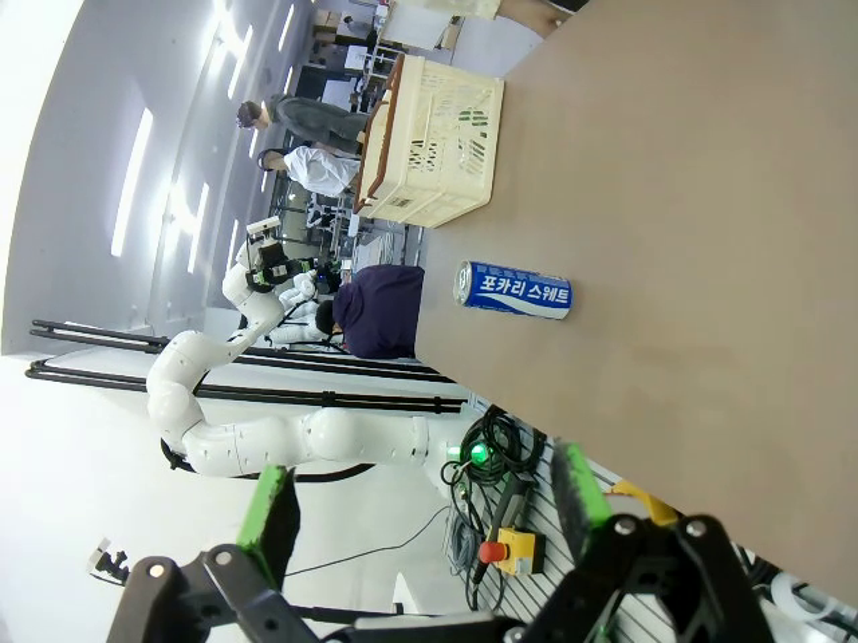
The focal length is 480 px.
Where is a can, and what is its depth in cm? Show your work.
Position in the image: (515, 291)
Opposite edges: (456, 282), (572, 300)
Size in pixels = √((572 − 456)² + (300 − 282)²) = 117 px
Real size ≈ 13.7 cm
Depth = focal length × real size ÷ size in pixels = 480 × 13.7 ÷ 117 = 56.2 cm
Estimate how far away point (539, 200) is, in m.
0.66
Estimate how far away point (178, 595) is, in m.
0.09
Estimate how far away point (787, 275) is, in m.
0.27
